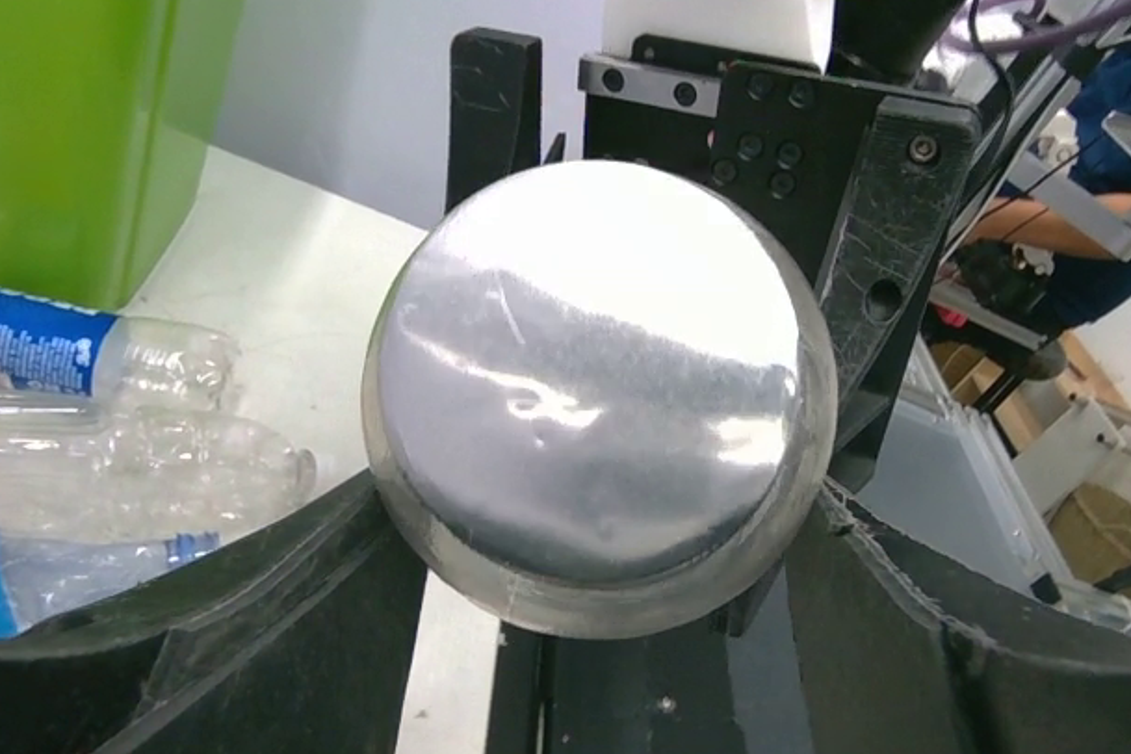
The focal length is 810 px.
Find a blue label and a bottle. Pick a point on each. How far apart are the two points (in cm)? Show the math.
Blue label: pixel (12, 335), depth ≈ 42.1 cm
Bottle: pixel (84, 470), depth ≈ 40.4 cm
Offset in the image plane ≈ 8.6 cm
Depth offset = 42.1 - 40.4 = 1.7 cm
Straight-line distance = √(offset in the image plane² + depth offset²) = √(8.6² + 1.7²) = 8.8 cm
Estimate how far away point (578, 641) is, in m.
0.510
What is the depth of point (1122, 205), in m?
0.776
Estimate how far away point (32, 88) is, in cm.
38.7
